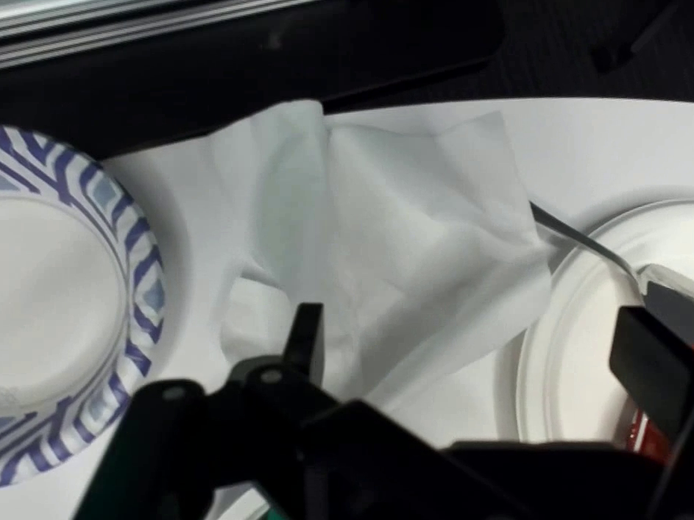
For this image, determine the depth of the spot at (111, 417). Tell me briefly. -> The camera is 22.9 centimeters from the spot at (111, 417).
From the camera's point of view, is the spot at (291, 243) more than 60 centimeters away? -> No.
Report the depth value at the spot at (436, 200). Tell me briefly. -> I'd say 29.3 centimeters.
depth from camera for the spot at (427, 333)
Tell me briefly. -> Around 28.3 centimeters.
How far away from the viewer does the spot at (47, 401) sit? Tell me briefly. -> The camera is 25.6 centimeters from the spot at (47, 401).
